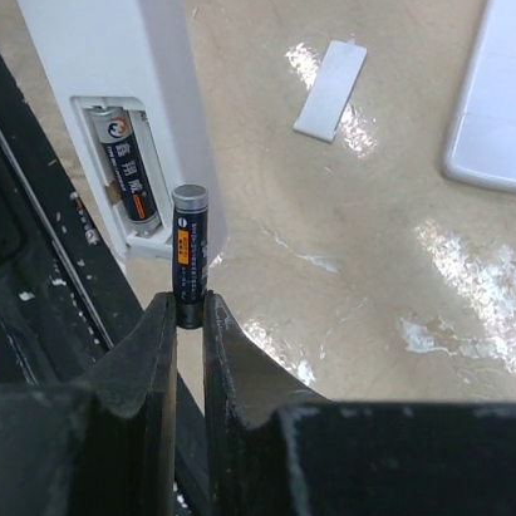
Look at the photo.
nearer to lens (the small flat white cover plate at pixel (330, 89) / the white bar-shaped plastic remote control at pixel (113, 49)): The white bar-shaped plastic remote control
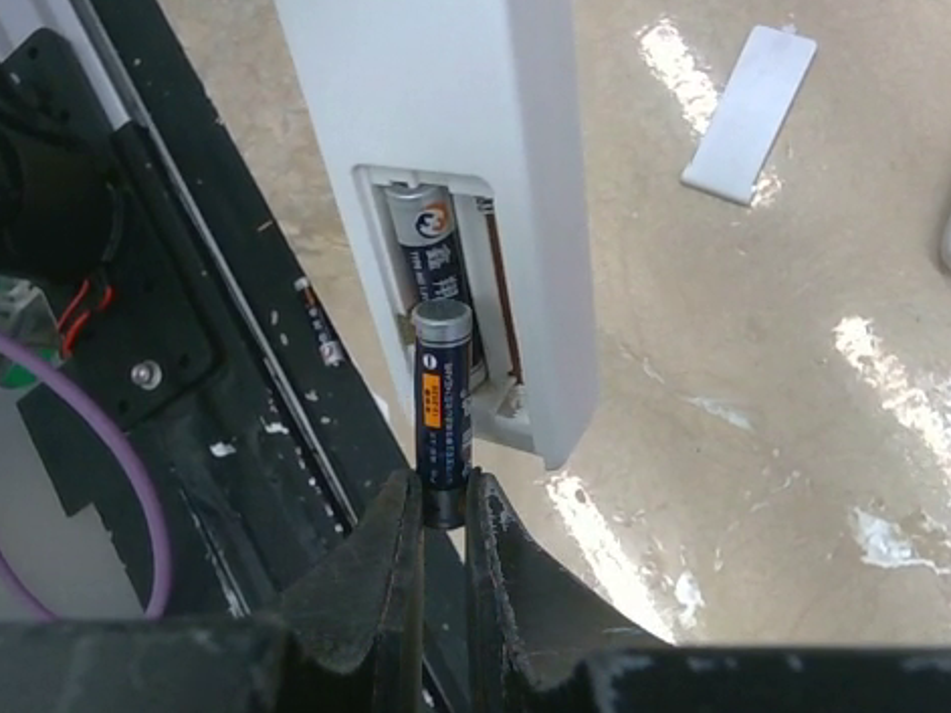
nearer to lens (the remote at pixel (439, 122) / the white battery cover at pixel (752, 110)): The remote
